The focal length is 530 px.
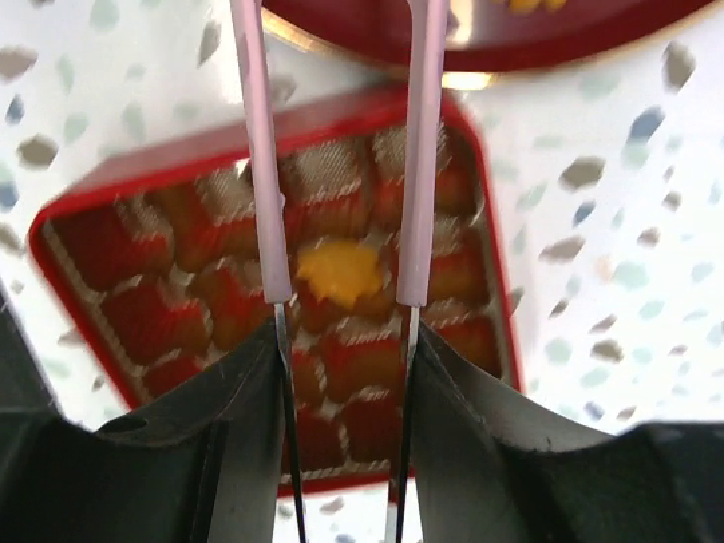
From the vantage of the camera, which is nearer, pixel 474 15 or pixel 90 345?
pixel 474 15

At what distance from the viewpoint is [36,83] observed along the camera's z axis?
0.753ft

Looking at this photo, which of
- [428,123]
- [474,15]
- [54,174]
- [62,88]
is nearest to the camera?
[428,123]

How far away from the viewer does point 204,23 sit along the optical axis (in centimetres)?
21.6

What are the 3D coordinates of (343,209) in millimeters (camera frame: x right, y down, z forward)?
(-9, -28, 241)

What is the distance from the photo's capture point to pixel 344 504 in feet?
1.22

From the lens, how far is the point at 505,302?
22.0 centimetres

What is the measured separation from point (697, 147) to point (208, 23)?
0.734 feet

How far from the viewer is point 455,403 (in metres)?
0.09

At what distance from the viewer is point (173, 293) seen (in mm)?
281

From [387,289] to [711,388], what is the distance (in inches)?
8.33

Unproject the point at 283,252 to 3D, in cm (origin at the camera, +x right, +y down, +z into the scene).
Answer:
(-1.8, -0.4, 12.0)

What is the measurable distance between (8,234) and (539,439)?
0.29 meters

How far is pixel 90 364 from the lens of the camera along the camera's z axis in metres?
0.31

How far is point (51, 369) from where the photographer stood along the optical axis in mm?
315

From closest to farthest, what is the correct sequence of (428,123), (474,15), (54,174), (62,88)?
1. (428,123)
2. (474,15)
3. (62,88)
4. (54,174)

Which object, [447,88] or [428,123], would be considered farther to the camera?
[447,88]

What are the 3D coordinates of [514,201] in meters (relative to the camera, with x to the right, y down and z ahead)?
(0.073, -0.034, 0.254)

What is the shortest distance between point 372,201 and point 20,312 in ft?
0.70

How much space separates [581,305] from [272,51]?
0.20 meters

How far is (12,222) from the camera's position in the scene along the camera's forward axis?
0.868 ft

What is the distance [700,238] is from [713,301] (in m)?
0.04

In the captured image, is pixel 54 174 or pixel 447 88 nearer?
pixel 447 88
